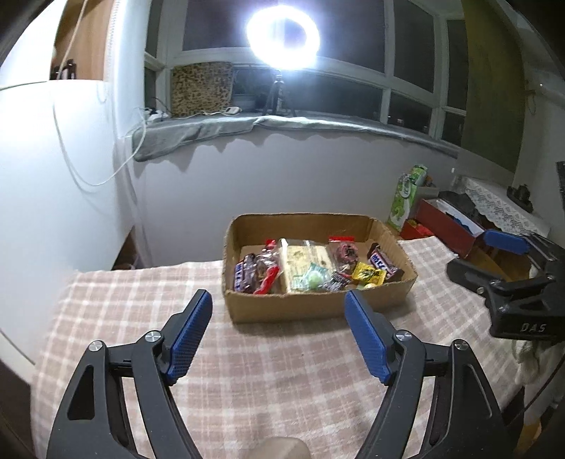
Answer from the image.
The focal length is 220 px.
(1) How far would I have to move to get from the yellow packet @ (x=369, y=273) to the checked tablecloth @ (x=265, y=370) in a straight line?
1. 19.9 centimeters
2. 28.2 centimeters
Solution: 1
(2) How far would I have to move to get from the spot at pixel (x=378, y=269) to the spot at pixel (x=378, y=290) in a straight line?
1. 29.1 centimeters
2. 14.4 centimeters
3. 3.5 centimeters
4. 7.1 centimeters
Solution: 4
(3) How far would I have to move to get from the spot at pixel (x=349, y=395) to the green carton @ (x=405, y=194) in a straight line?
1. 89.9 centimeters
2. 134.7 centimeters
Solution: 1
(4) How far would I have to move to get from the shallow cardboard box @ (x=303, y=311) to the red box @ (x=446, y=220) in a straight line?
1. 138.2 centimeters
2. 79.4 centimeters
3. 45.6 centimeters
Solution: 2
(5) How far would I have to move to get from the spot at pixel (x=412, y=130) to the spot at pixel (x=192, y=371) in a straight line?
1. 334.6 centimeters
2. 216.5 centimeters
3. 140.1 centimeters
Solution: 2
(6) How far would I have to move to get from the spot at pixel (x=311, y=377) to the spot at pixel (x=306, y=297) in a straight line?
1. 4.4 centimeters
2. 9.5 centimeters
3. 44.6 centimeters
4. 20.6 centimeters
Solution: 2
